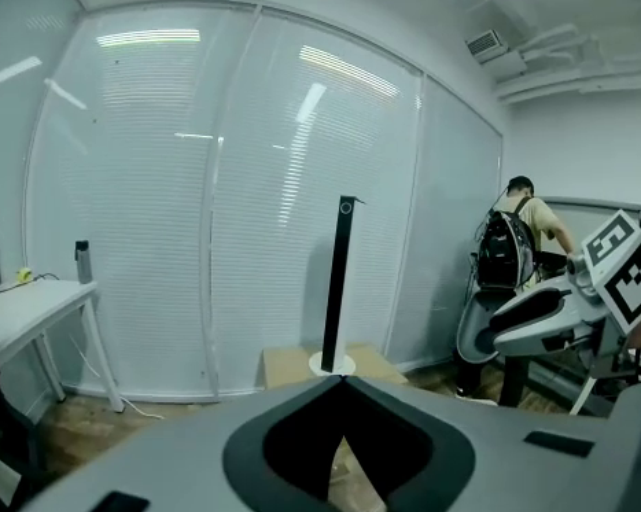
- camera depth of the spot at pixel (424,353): 1.58 m
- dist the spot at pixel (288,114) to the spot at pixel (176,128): 0.55 m
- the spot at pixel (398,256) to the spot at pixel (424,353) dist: 1.01 m
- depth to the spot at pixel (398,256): 1.31 m
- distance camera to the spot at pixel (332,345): 0.90 m
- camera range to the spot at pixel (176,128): 0.81 m
